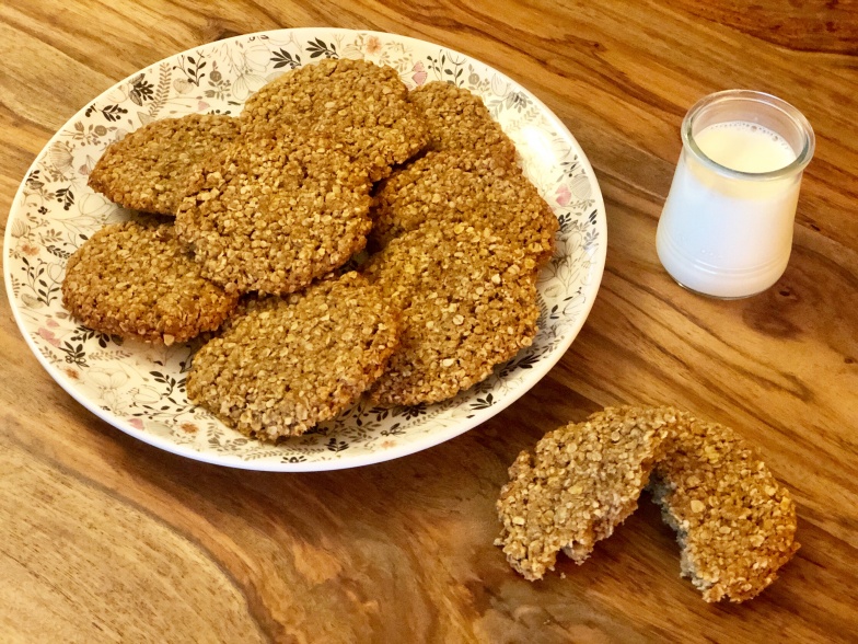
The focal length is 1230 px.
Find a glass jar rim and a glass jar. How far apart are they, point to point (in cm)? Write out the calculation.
Glass jar rim: at (760, 99), depth ≈ 55.3 cm
Glass jar: at (734, 193), depth ≈ 54.1 cm
Gap in the image plane ≈ 4.6 cm
Depth gap = 55.3 − 54.1 = 1.2 cm
Distance = √(gap in the image plane² + depth gap²) = √(4.6² + 1.2²) = 4.8 cm
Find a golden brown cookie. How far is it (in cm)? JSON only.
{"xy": [682, 485], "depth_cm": 51.3}
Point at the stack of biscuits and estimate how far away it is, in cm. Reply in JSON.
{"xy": [303, 236], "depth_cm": 54.7}
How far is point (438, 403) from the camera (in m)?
0.538
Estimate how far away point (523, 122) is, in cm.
61.4
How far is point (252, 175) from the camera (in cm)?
56.3
